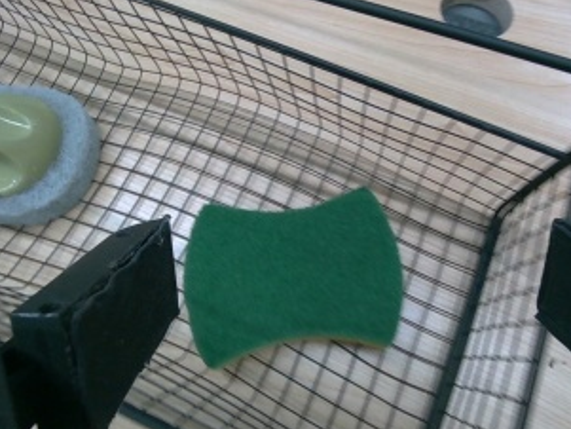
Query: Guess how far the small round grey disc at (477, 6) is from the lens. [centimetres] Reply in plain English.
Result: 27.6 centimeters or so.
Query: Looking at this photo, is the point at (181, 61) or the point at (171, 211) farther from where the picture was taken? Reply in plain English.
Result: The more distant is the point at (181, 61).
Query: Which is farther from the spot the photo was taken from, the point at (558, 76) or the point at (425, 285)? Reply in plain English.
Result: I'd go with the point at (558, 76).
